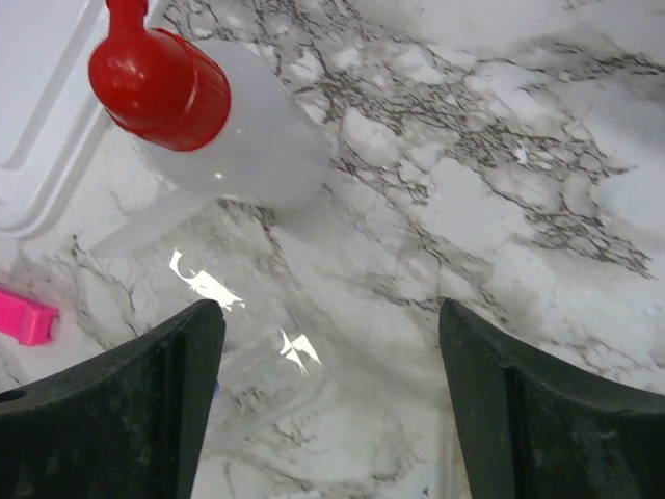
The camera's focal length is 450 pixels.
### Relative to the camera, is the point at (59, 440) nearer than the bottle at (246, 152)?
Yes.

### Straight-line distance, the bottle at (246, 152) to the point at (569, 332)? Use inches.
7.5

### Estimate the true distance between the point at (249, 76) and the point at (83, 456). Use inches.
5.1

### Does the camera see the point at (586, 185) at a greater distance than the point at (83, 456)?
Yes.

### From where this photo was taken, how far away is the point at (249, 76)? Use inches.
6.3

